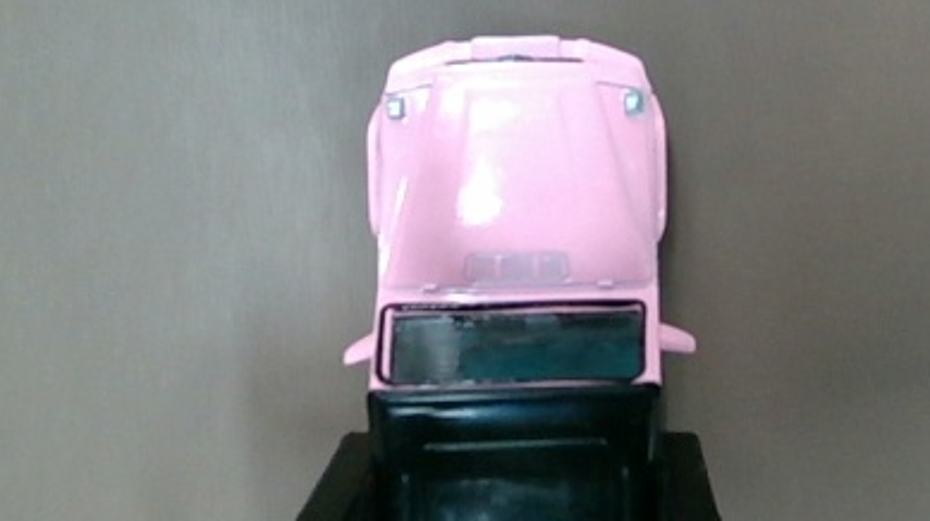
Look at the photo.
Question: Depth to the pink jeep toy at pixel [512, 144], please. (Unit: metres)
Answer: 0.148 metres

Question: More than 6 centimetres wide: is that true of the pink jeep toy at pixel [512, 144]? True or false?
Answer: false

